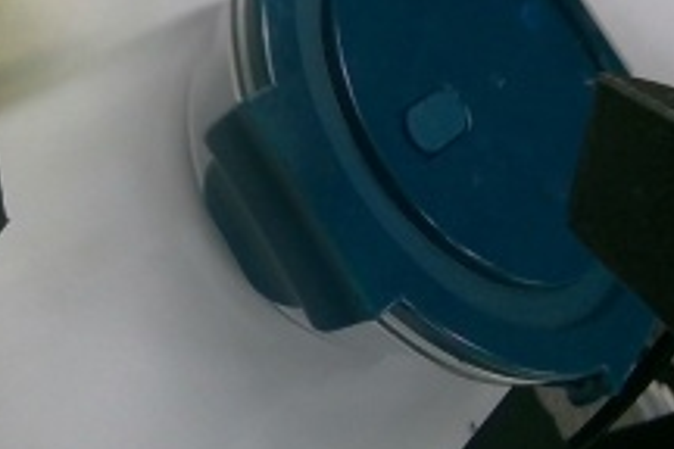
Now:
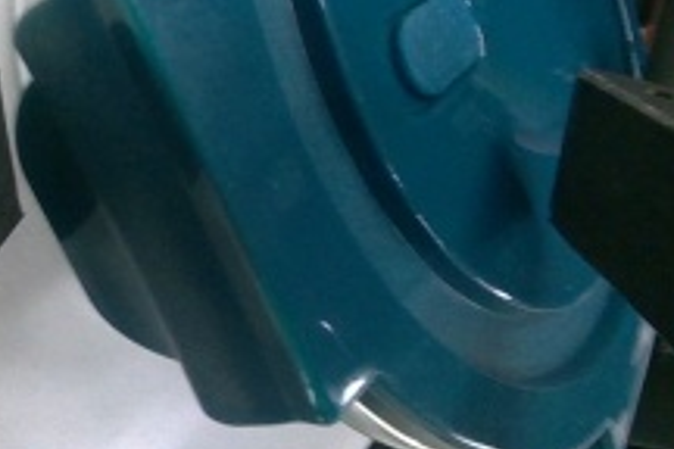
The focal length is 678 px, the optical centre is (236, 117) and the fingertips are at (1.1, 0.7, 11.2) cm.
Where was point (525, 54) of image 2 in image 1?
[507, 124]
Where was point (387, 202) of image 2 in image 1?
[407, 212]
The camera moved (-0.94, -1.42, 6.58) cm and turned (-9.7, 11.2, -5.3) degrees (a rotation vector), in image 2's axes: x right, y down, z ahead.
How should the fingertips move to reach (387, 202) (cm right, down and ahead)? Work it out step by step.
Match in image 1: (407, 212)
Lens distortion: small
Corrected for the turn = (407, 212) rotated by (9.7, -11.2, 5.3) degrees = (266, 104)
Shift in x = 266 - 387 = -121 px
Pixels from centre = 266 - 236 = 30 px
Depth = (focal length · move right - pixels from centre · move ahead) / shift = (678 · (-0.94) - 30 · 6.58) / (-121) = (-637.32 - 197.4) / (-121) = -834.72 / (-121) = 6.9 cm
Right of the camera = (x - centre x) · depth / focal length = (387 - 236) · 6.9 / 678 = 1.5 cm
Down from the camera = (y - centre y) · depth / focal length = (202 - 117) · 6.9 / 678 = 0.9 cm
Offset = (right, down, depth) - fingertips = (1.5, 0.9, 6.9) - (1.1, 0.7, 11.2) = (0.4, 0.2, -4.3) cm
Would the fingertips close on that exact spot? maybe
